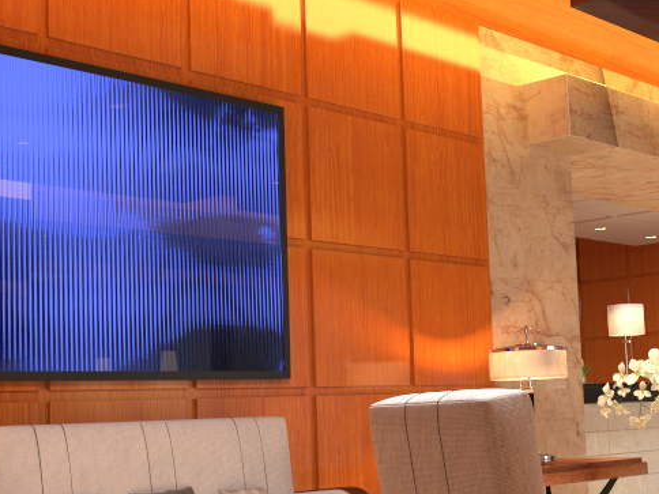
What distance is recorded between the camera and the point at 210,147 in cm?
615

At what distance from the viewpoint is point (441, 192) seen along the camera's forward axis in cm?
746

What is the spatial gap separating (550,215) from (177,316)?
134 inches

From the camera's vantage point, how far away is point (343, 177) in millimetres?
6871

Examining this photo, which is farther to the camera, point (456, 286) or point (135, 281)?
point (456, 286)

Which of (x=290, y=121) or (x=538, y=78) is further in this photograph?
(x=538, y=78)

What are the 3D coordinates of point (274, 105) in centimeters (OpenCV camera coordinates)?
(-29, -75, 648)

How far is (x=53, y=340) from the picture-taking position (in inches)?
213

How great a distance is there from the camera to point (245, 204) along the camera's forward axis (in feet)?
20.6

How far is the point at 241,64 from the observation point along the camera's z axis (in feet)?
21.1

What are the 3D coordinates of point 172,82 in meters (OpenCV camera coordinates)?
(-0.77, -0.82, 6.10)

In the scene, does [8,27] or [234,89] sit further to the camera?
[234,89]

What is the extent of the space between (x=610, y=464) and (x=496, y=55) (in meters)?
2.88

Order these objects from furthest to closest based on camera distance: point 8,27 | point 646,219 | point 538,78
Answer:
point 646,219 > point 538,78 > point 8,27

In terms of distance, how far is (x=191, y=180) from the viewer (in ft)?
19.8

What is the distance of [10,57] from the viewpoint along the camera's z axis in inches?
214

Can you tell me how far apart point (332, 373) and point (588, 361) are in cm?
1051

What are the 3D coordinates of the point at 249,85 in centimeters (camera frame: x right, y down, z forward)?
(-42, -86, 649)

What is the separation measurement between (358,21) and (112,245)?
2.28 m

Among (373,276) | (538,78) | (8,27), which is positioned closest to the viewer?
(8,27)

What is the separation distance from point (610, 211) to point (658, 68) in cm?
295

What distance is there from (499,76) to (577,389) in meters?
2.24

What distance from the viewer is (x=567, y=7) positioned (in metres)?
8.77
